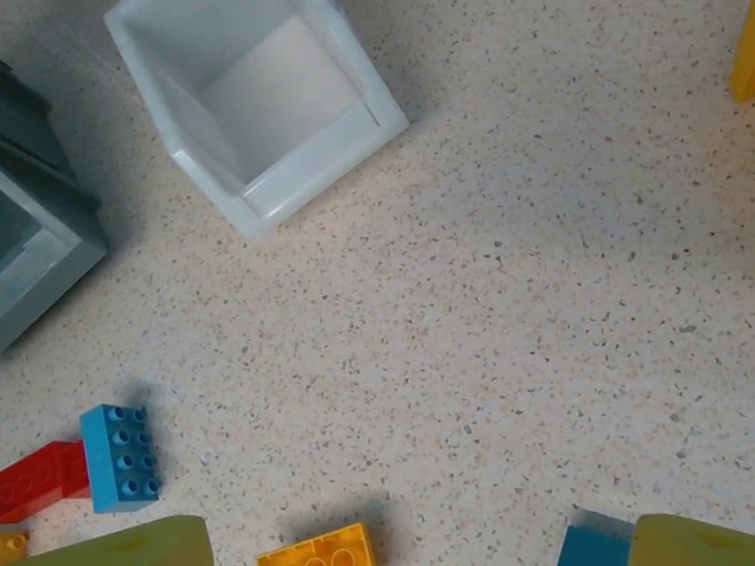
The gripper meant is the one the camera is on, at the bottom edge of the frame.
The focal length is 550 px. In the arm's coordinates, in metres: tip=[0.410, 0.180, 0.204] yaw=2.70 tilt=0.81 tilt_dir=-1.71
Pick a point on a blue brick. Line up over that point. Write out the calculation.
Blue brick: pixel (117, 437)
Where the gripper would land: (537, 518)
Offset right in the image ≈ -0.244 m
Offset up in the image ≈ 0.048 m
Image right, in the arm's axes = (cos(yaw), sin(yaw)) = (cos(2.70), sin(2.70)) = (-0.904, 0.427)
Image up, in the arm's axes = (-sin(yaw), cos(yaw)) = (-0.427, -0.904)
Move = offset right × image right + offset up × image up = -0.244 × (-0.904, 0.427) + 0.048 × (-0.427, -0.904) = (0.200, -0.148) m
New position = tip + move = (0.410, 0.180) + (0.200, -0.148) = (0.610, 0.032) m
Distance to move = √(0.200² + (-0.148)²) = 0.249 m
Lined up already (within 0.02 m)? 0.249 ≥ 0.02, so no
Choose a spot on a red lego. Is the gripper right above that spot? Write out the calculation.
Red lego: pixel (52, 473)
Where the gripper would land: (537, 518)
Offset right in the image ≈ -0.300 m
Offset up in the image ≈ 0.029 m
Image right, in the arm's axes = (cos(yaw), sin(yaw)) = (cos(2.70), sin(2.70)) = (-0.904, 0.427)
Image up, in the arm's axes = (-sin(yaw), cos(yaw)) = (-0.427, -0.904)
Move = offset right × image right + offset up × image up = -0.300 × (-0.904, 0.427) + 0.029 × (-0.427, -0.904) = (0.259, -0.154) m
New position = tip + move = (0.410, 0.180) + (0.259, -0.154) = (0.669, 0.026) m
Distance to move = √(0.259² + (-0.154)²) = 0.301 m
Lined up (within 0.02 m)? 0.301 ≥ 0.02, so no
